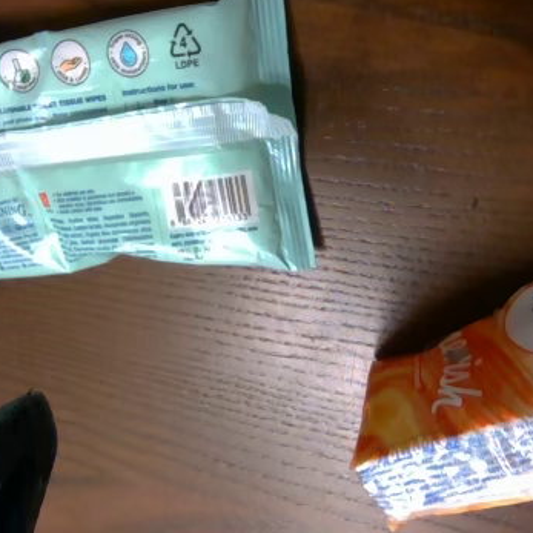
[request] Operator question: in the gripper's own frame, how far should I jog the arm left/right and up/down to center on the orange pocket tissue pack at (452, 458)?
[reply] In the end effector's frame, pointing the fingers straight at the orange pocket tissue pack at (452, 458) calls for a shift of 3.8 cm to the right and 2.2 cm down.
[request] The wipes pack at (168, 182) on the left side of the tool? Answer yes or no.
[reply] yes
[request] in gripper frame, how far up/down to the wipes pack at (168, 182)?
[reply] The TCP, moving up or down in the gripper's own frame to center on the wipes pack at (168, 182), needs to go 2.8 cm up.
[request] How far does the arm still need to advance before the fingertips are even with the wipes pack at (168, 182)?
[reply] Roughly 7.6 cm.
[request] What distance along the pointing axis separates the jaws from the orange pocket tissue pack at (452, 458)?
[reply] The orange pocket tissue pack at (452, 458) is 1.6 cm ahead.
